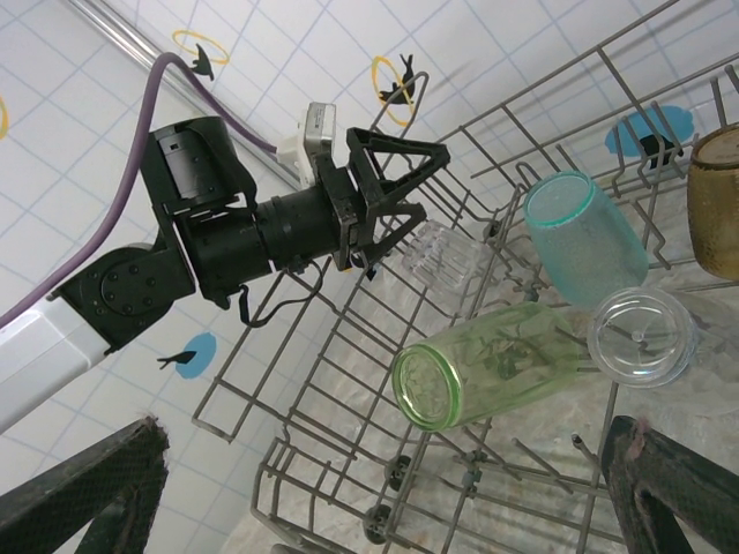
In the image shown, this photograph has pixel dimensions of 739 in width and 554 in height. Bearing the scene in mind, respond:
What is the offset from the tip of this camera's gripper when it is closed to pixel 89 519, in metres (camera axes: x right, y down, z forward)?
(-0.048, 0.004, -0.023)

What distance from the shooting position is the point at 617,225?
1.077 ft

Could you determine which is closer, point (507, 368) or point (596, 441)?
point (507, 368)

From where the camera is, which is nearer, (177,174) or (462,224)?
(177,174)

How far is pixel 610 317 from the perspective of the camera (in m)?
0.26

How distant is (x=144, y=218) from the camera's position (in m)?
0.75

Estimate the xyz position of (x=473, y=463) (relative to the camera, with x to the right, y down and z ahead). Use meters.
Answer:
(0.093, 0.173, 0.418)

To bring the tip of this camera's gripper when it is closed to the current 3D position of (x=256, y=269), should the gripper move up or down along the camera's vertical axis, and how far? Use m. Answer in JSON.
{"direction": "up", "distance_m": 0.041}

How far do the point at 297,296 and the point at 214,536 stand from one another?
0.43m

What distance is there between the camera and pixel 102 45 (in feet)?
2.45

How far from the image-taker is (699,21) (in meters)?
0.39

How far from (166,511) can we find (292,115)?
2.211ft

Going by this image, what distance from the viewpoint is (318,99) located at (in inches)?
27.42

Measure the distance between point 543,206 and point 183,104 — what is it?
2.320ft

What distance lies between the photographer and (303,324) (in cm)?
87.8

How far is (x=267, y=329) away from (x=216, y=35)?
1.617ft

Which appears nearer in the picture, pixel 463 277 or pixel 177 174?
pixel 177 174

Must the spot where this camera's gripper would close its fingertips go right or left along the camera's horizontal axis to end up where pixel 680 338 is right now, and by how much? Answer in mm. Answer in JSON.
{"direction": "right", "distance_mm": 152}

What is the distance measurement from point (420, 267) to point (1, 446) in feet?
2.07

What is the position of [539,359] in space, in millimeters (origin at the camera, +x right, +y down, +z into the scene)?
(122, 60, 333)

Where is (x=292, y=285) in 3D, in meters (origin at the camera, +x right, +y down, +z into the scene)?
(-0.157, 0.015, 0.874)

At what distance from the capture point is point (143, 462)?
87 mm

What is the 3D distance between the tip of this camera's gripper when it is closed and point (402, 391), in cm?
22.2

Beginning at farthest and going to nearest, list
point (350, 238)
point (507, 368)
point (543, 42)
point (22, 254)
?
point (22, 254)
point (543, 42)
point (350, 238)
point (507, 368)

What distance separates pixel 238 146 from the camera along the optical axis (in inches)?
33.15

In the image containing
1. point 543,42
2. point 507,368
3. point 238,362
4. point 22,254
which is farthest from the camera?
point 238,362

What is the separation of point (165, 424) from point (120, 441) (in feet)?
2.43
